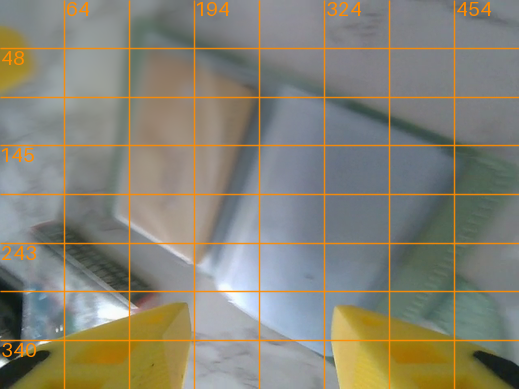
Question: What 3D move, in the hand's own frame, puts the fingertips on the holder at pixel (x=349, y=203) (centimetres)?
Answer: 3 to the right, 2 up, 4 forward

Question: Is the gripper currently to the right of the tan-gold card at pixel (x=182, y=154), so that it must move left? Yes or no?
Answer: Yes

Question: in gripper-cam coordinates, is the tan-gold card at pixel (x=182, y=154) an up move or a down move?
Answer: up

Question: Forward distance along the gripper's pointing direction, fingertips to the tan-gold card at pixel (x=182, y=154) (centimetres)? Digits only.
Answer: 8

